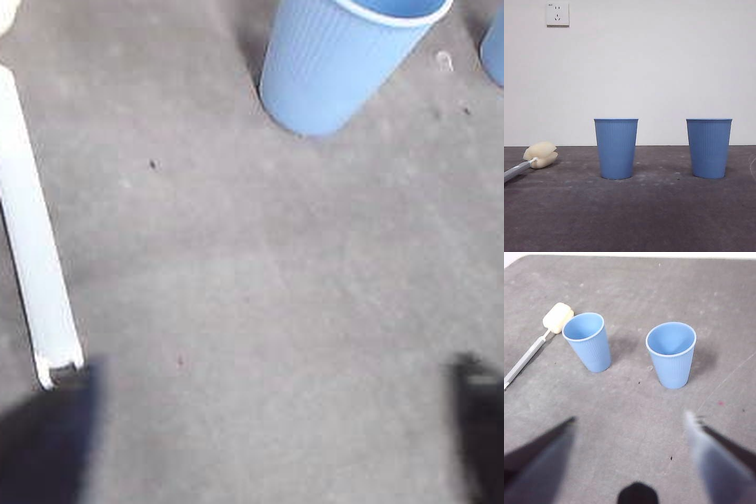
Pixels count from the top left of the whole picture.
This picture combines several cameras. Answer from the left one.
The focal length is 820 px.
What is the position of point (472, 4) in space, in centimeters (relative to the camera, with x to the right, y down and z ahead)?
(15.6, -17.5, 57.4)

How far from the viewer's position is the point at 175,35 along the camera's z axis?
47.7 centimetres

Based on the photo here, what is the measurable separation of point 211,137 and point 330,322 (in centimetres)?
12.1

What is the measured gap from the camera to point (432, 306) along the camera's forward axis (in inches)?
17.10

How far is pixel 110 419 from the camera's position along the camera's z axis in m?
0.356

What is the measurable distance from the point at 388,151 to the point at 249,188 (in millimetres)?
95

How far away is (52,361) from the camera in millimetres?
350

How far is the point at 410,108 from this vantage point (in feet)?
1.652

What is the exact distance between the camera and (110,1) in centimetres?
47.6

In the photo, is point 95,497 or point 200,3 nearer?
point 95,497

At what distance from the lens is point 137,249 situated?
40.0 cm

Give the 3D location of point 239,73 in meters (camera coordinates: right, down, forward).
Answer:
(-0.007, -0.104, 0.477)

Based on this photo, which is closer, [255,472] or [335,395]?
[255,472]

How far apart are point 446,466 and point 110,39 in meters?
0.288

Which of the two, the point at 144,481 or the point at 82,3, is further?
the point at 82,3

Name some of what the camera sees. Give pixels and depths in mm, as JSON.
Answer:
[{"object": "cup brush", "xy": [17, 189], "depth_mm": 378}]

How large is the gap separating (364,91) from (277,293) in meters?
0.117

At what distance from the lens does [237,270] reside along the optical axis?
16.19 inches
